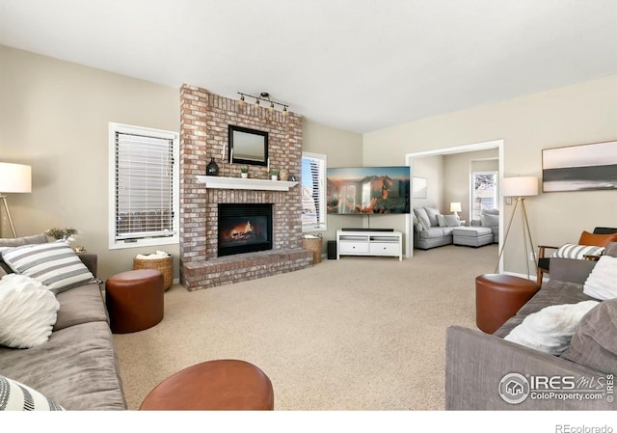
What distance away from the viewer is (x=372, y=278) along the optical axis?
4051 millimetres

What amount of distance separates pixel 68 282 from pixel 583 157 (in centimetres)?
575

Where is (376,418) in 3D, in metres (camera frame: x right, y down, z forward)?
(0.18, 0.55, 0.75)

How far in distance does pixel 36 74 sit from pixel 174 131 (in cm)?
139

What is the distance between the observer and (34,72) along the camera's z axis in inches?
114

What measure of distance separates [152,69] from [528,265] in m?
5.71

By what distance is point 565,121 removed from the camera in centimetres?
376

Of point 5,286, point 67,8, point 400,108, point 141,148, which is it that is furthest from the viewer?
point 400,108

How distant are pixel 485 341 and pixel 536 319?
0.91ft

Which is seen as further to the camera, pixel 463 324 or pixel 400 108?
pixel 400 108

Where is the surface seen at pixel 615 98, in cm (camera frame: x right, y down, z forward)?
(377, -144, 339)

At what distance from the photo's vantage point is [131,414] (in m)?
0.77

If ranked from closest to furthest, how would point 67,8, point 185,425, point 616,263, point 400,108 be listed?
point 185,425, point 616,263, point 67,8, point 400,108

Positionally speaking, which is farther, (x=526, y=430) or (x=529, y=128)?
(x=529, y=128)

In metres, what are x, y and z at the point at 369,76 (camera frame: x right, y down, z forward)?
(0.76, -1.74, 3.45)

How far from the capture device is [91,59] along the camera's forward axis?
9.94ft

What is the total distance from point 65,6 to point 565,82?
217 inches

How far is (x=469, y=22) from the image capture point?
2.41m

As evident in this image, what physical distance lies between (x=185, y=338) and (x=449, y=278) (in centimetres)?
355

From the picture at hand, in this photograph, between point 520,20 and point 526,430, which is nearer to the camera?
point 526,430

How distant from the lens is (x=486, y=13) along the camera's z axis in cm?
229

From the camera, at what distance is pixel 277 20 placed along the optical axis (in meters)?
2.39

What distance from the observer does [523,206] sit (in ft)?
13.2
